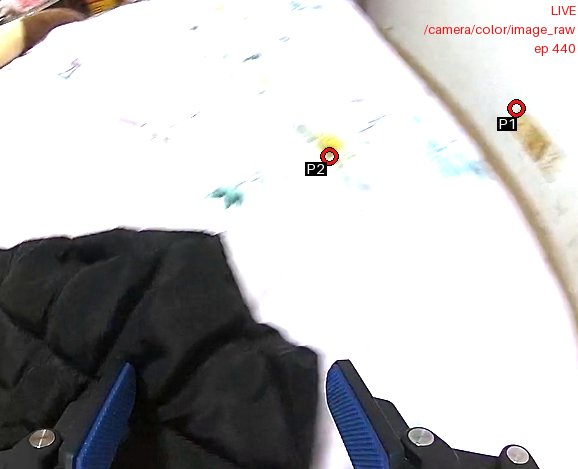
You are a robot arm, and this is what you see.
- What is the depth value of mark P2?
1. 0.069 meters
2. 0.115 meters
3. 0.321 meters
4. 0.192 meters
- 3
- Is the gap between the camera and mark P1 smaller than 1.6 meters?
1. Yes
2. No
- 1
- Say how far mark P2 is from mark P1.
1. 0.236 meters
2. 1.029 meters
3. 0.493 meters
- 2
